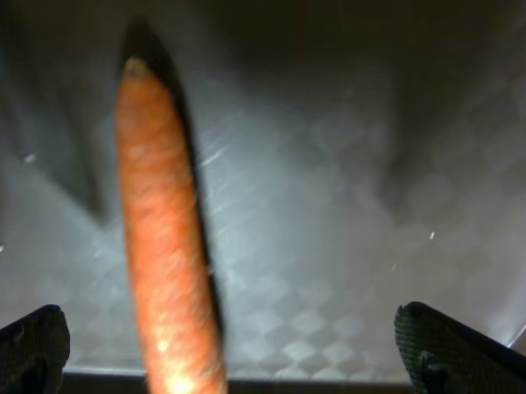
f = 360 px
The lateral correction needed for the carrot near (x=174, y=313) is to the left.
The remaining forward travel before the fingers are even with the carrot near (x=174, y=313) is 6 millimeters.
